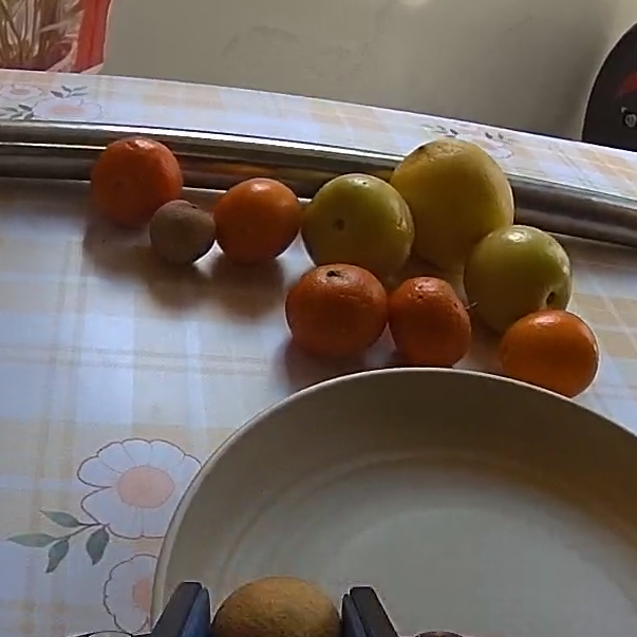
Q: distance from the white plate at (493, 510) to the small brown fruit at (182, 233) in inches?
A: 6.2 inches
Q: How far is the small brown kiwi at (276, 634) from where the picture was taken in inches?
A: 5.3 inches
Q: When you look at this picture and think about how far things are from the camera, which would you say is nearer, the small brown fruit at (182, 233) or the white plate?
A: the white plate
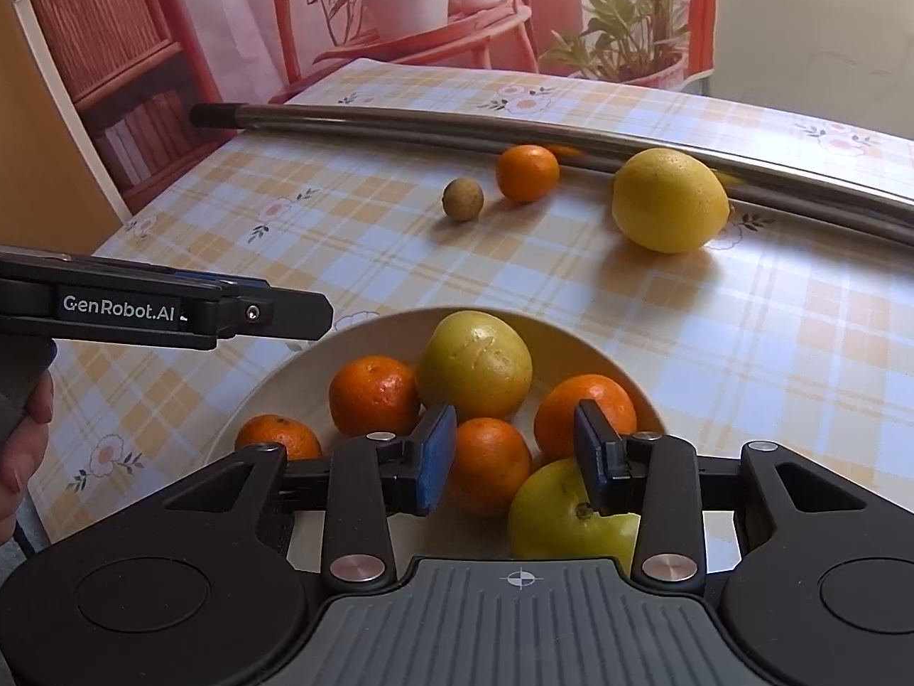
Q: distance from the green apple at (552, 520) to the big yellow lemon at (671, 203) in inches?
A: 6.6 inches
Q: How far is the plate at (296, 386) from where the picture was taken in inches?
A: 8.9 inches
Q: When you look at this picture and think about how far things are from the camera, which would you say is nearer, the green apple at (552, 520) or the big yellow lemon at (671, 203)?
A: the green apple
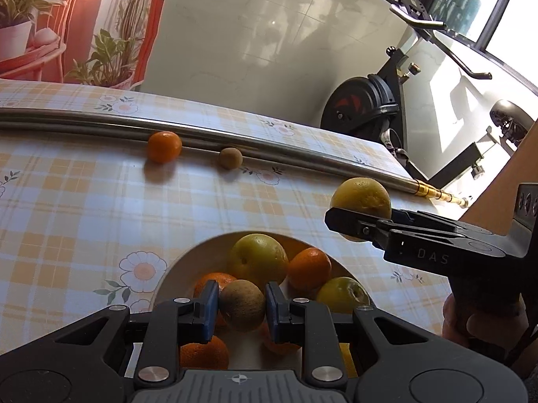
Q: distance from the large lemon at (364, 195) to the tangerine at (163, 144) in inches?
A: 8.1 inches
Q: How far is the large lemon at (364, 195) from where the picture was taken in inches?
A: 9.3 inches
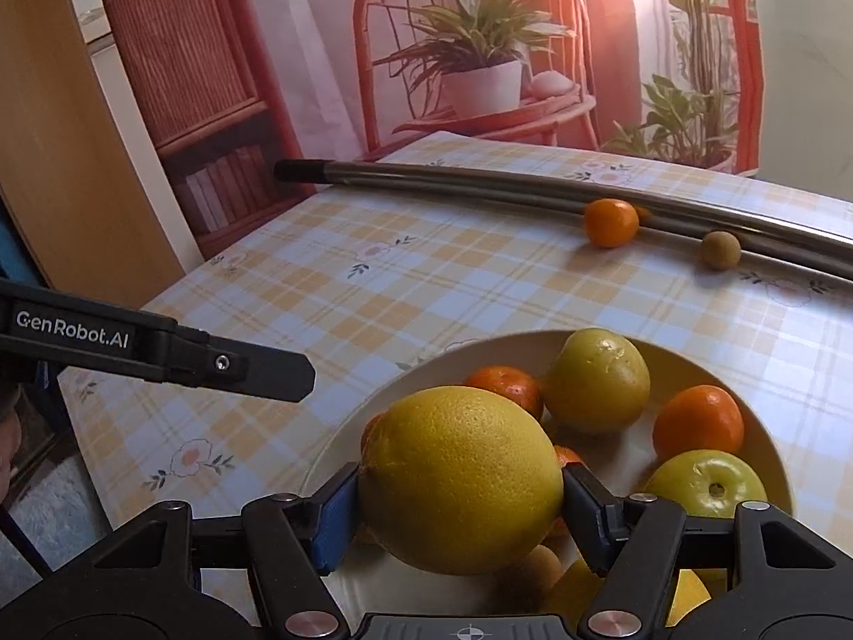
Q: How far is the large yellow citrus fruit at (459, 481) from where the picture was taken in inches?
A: 4.3 inches
